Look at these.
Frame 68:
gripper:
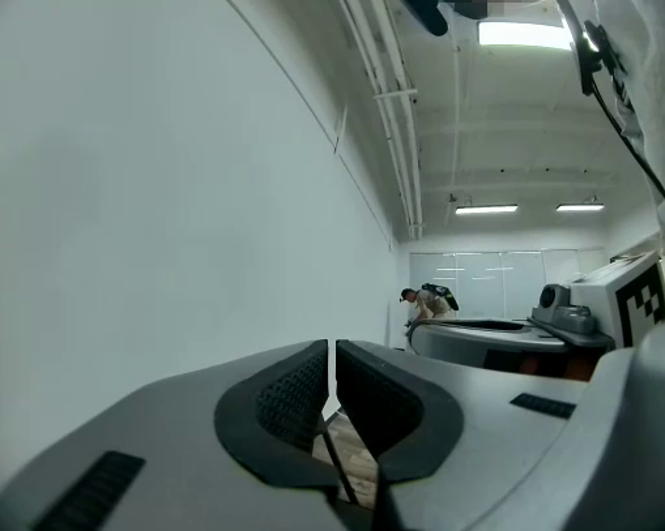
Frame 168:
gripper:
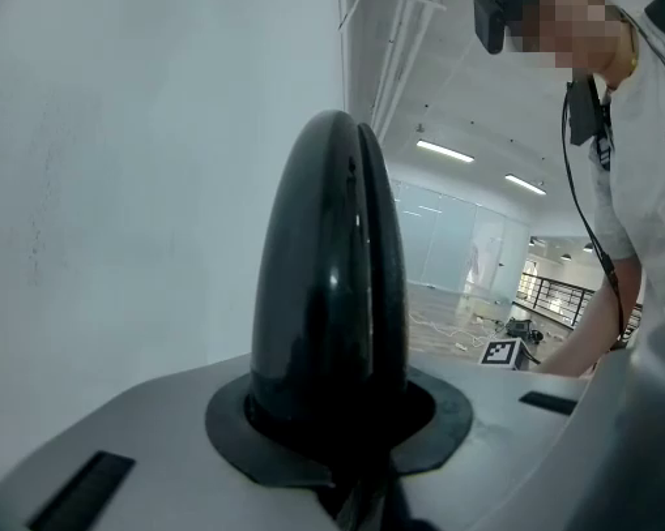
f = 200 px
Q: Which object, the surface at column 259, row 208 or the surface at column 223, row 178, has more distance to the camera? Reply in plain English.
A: Farther: the surface at column 259, row 208
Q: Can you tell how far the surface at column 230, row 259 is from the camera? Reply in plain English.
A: About 1.8 ft.
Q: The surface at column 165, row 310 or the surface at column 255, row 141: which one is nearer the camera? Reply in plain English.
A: Pretty sure it's the surface at column 165, row 310.
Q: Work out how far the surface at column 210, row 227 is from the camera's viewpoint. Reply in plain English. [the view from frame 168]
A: Somewhere near 1.4 ft.
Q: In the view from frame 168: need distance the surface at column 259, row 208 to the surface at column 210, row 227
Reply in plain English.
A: Best guess: 0.8 ft.
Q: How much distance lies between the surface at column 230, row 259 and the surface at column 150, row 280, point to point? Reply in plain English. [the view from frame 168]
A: Around 0.9 ft, point to point.
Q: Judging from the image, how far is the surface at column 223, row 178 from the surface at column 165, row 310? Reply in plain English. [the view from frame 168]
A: It comes to 1.1 ft.
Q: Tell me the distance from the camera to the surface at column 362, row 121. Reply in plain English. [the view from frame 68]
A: Approximately 6.4 ft.
